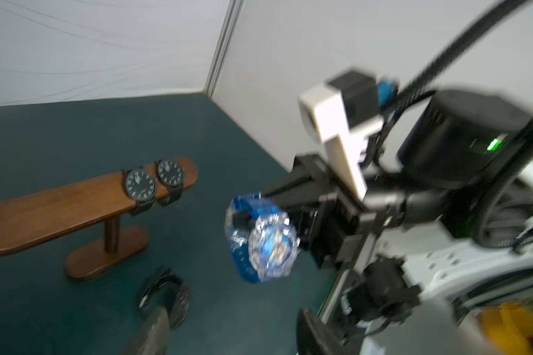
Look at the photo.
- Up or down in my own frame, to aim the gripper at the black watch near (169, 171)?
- Shift down.
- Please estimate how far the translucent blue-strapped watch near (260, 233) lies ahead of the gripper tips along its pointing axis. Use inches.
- 2.4 in from the fingertips.
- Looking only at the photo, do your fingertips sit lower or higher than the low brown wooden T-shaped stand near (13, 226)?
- In the photo, the fingertips appear lower than the low brown wooden T-shaped stand near (13, 226).
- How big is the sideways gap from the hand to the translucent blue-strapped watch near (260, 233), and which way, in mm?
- Best guess: 18 mm right.
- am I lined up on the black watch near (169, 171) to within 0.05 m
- no
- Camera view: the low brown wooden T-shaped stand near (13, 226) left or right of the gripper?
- Left, no doubt.
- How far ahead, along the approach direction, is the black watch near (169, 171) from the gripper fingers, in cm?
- Looks like 23.4 cm.
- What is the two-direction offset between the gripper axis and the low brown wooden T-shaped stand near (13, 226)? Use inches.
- Go 7.9 in left and 1.3 in down.
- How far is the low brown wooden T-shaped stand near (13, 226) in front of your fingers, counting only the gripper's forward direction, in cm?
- That'd be 11.1 cm.
